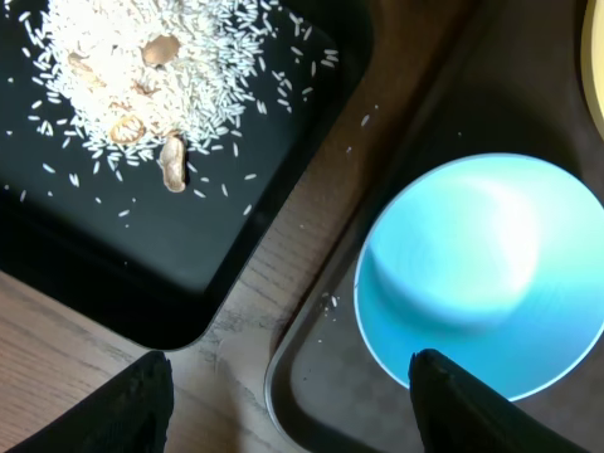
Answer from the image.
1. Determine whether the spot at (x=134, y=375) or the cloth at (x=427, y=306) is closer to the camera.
no cloth visible
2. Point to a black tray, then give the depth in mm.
(x=33, y=264), 198 millimetres
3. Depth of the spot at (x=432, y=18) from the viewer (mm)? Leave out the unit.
208
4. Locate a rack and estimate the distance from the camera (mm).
not in frame
